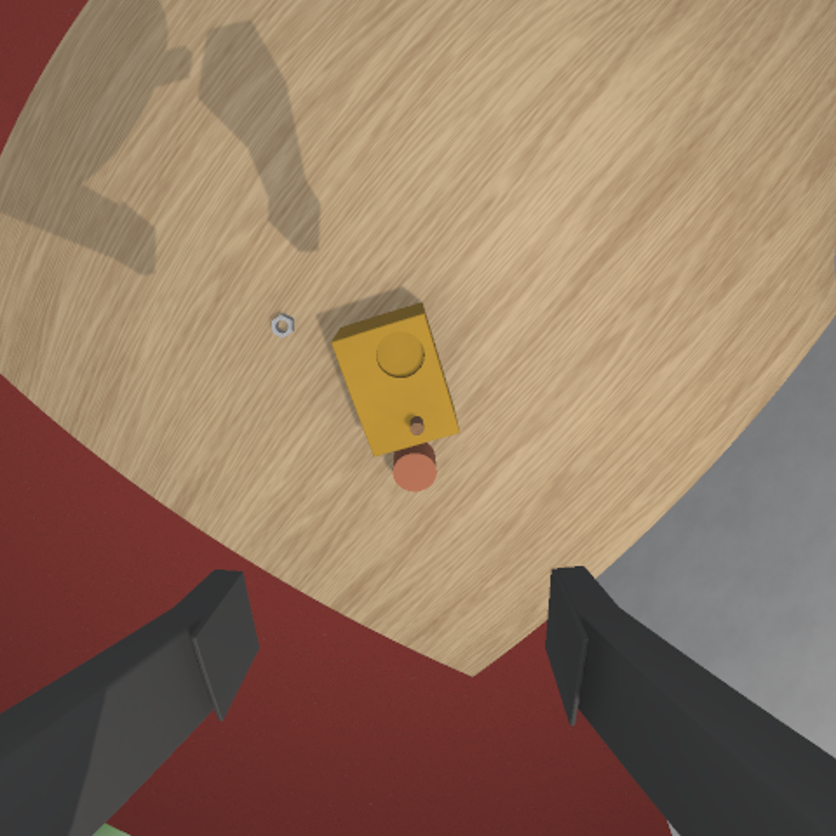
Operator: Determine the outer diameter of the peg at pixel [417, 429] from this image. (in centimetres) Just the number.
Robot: 0.8
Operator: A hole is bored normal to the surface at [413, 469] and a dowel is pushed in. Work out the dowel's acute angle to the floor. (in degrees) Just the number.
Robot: 90
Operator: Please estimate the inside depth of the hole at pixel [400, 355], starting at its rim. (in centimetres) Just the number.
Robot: 0.4
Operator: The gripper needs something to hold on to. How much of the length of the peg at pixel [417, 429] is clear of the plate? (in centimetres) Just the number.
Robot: 1.0
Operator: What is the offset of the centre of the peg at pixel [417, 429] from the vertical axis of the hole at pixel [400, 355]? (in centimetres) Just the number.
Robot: 4.1
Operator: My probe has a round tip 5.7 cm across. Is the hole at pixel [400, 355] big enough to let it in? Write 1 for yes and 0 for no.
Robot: 0
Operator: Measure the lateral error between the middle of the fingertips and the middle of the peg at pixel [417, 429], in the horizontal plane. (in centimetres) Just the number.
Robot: 3.7
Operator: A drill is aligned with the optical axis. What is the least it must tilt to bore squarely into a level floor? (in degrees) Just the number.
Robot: 23
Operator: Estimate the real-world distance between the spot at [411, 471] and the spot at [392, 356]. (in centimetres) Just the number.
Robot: 8.1
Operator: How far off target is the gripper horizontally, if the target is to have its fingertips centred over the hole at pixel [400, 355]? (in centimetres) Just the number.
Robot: 0.4
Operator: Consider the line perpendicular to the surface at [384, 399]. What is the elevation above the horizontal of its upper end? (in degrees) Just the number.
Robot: 90
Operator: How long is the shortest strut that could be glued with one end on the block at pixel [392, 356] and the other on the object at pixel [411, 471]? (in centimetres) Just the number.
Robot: 1.2
